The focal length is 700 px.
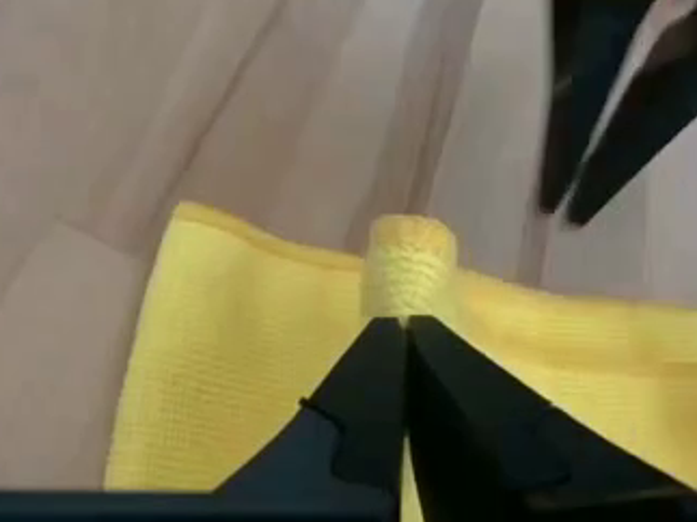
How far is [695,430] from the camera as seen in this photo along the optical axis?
0.688ft

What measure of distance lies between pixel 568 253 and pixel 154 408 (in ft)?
0.509

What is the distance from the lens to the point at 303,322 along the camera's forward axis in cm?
18.3

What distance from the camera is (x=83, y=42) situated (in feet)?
0.619

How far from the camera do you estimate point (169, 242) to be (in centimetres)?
17.6

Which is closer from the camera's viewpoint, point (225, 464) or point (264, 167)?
point (225, 464)

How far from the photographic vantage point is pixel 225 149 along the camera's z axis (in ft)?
0.649

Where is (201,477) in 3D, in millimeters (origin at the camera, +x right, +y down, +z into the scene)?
(-33, 48, 157)

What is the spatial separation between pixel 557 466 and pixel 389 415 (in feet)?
0.059

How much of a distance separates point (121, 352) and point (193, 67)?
89 millimetres

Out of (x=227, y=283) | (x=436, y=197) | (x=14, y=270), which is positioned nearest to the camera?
(x=14, y=270)

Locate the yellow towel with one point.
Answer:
(408, 266)

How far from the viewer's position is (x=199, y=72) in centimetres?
20.4

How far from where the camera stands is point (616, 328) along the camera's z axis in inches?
8.73

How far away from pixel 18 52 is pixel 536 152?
0.179m

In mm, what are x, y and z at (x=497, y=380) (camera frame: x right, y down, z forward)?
(17, 14, 83)

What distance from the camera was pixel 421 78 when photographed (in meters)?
0.249

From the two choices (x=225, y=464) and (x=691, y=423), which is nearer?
(x=225, y=464)
